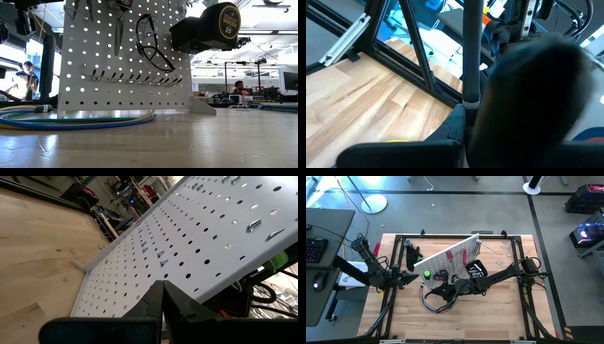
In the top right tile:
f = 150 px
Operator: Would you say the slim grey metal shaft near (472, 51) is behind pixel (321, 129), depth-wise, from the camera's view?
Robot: No
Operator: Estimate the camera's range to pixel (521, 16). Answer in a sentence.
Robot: I'd say 20.0 cm.
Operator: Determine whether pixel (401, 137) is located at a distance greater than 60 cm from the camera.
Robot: No
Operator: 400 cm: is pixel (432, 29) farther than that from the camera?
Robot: No
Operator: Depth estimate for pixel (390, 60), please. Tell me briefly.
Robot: 44.1 cm or so.
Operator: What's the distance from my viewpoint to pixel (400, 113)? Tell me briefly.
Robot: 35.4 cm or so.
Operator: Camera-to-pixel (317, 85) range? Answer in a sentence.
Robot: It's about 29.1 cm away.
